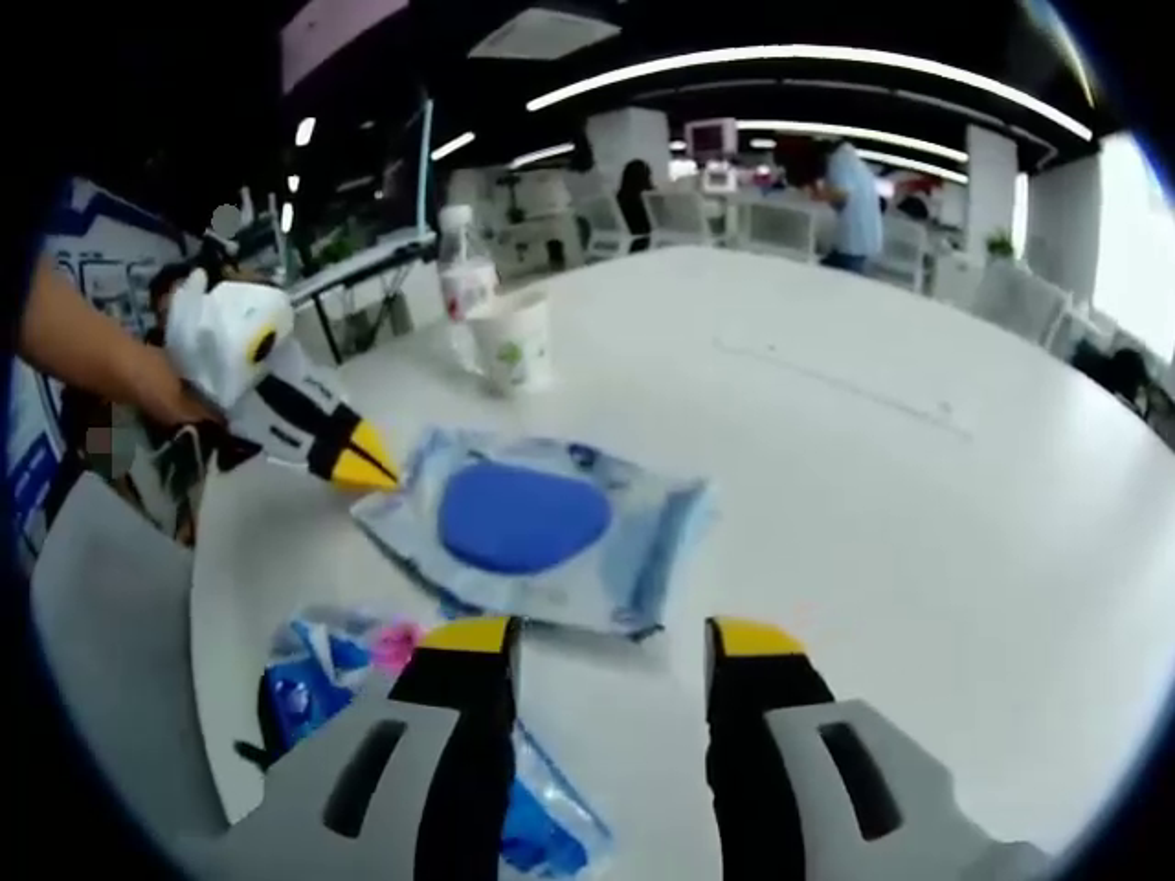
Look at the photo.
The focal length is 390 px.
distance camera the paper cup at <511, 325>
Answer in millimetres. about 300 mm
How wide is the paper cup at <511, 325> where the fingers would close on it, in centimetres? about 6 cm
